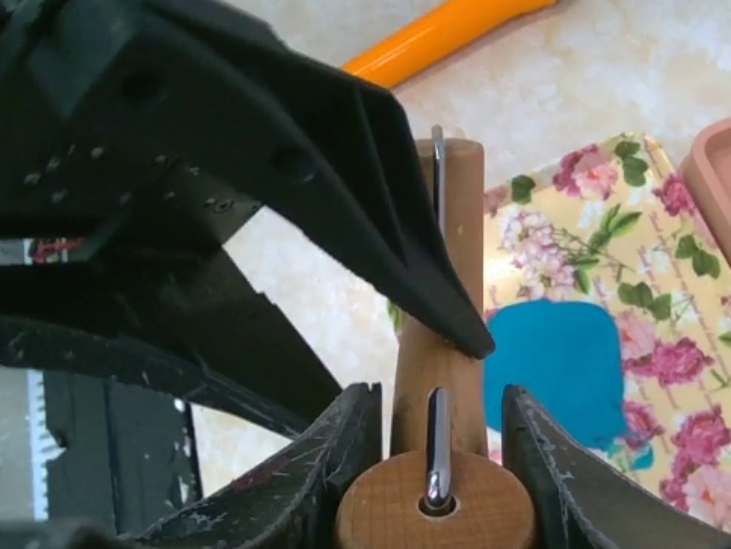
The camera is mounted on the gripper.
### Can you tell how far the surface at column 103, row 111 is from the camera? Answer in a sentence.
Measured from the camera, the surface at column 103, row 111 is 11.5 centimeters away.

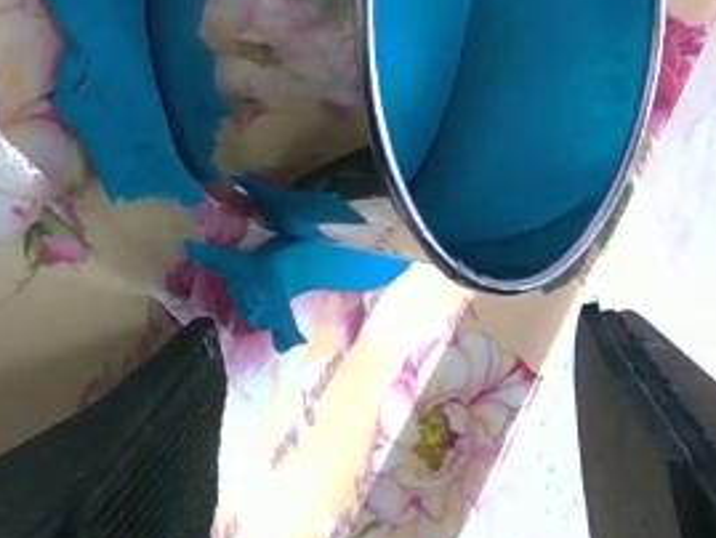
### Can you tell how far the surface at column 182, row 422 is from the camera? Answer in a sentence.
Measured from the camera, the surface at column 182, row 422 is 11.5 centimeters away.

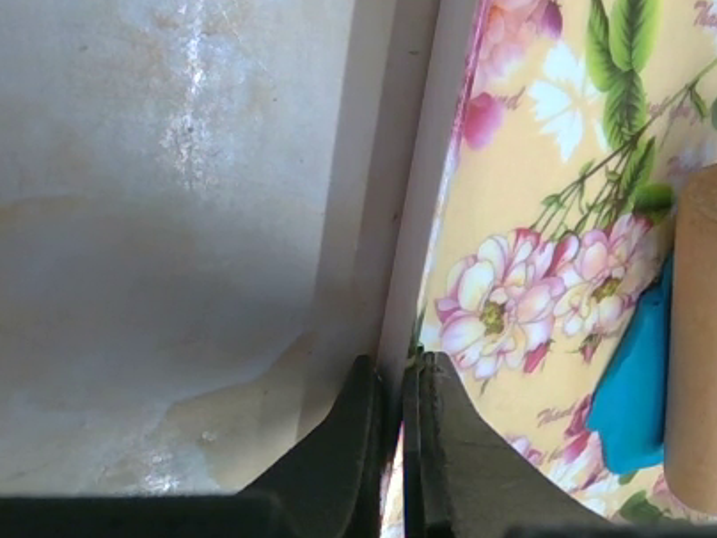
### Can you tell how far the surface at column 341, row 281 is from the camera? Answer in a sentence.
Measured from the camera, the surface at column 341, row 281 is 13.9 centimeters away.

